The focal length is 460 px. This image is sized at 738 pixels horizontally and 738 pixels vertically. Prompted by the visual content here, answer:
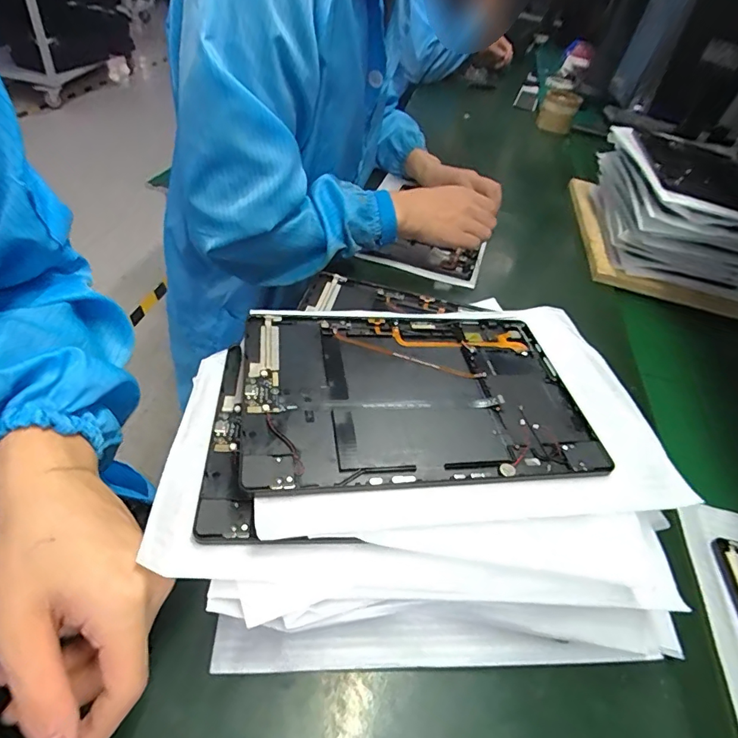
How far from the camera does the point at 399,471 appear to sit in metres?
0.275

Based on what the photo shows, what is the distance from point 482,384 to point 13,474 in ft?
0.959

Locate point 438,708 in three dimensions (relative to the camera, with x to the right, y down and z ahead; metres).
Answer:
(0.041, 0.202, 0.272)

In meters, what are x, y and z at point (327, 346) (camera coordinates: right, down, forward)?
(-0.032, -0.017, 0.345)

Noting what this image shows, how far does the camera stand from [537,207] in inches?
30.67

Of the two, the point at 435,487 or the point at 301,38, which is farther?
the point at 301,38

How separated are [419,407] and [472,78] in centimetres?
105.0

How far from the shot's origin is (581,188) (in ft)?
2.434

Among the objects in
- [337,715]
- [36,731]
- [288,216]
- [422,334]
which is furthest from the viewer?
[288,216]

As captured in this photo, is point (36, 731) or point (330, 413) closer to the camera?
point (36, 731)

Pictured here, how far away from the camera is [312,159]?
486 mm

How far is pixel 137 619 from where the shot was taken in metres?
0.215

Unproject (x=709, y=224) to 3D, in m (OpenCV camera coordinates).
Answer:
(0.367, -0.156, 0.505)

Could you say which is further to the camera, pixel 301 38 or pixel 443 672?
pixel 301 38

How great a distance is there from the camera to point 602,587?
0.266m

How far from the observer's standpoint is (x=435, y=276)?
586mm

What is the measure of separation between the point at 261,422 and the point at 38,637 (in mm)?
146

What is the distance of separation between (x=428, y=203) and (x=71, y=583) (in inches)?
19.92

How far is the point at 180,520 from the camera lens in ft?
0.825

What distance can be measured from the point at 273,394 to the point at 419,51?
3.117ft

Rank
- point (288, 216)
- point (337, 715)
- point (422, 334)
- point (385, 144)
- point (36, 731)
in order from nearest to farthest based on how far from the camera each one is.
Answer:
1. point (36, 731)
2. point (337, 715)
3. point (422, 334)
4. point (288, 216)
5. point (385, 144)

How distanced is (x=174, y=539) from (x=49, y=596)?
5.7 centimetres

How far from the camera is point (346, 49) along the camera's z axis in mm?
433
